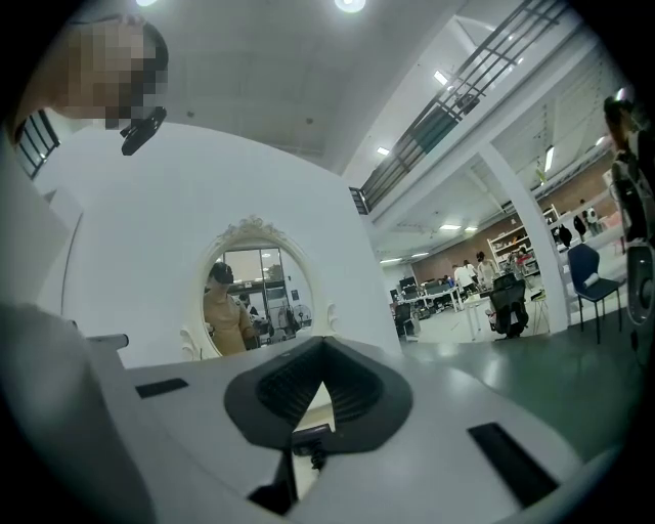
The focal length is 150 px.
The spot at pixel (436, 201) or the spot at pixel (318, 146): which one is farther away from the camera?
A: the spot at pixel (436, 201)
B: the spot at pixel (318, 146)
B
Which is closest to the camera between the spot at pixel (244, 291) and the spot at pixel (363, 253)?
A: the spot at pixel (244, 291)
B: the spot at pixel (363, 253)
A
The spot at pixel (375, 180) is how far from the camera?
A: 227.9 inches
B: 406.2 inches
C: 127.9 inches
C
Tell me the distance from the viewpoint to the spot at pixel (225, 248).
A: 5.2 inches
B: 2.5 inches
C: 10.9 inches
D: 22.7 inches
D
